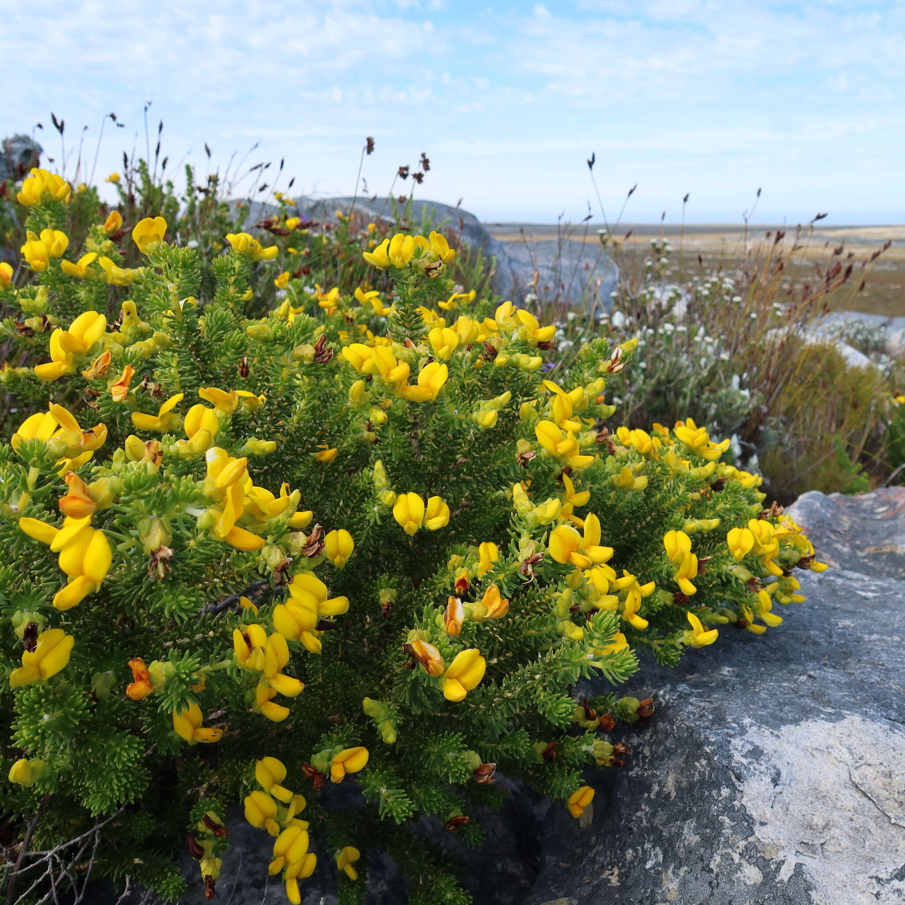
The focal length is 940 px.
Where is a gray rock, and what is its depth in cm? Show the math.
Location: (510, 259)
Endpoints: (298, 199), (613, 289)
Size in the image = sqrt((613 - 298)**2 + (289 - 199)**2) = 328 px
Actual size ~ 110.0 cm
Distance = focal length * actual size / size in the image = 940 * 110.0 / 328 = 315.2 cm
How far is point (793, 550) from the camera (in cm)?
109.7
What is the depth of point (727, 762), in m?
0.984
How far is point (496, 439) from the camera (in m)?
1.054
